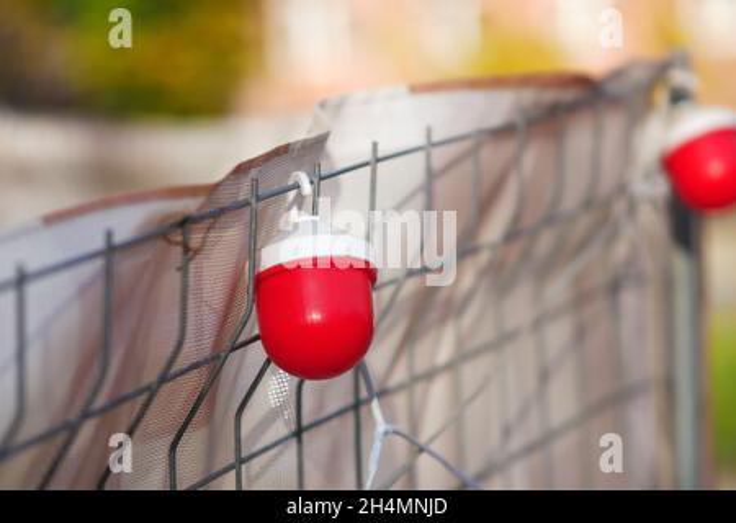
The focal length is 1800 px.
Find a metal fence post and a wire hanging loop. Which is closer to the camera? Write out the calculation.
Metal fence post: at (686, 317), depth ≈ 214.7 cm
Wire hanging loop: at (301, 196), depth ≈ 155.9 cm
Comparison: 155.9 < 214.7
Closer: wire hanging loop
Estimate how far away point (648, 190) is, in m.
2.08
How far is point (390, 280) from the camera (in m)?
1.75
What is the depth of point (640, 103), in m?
2.06
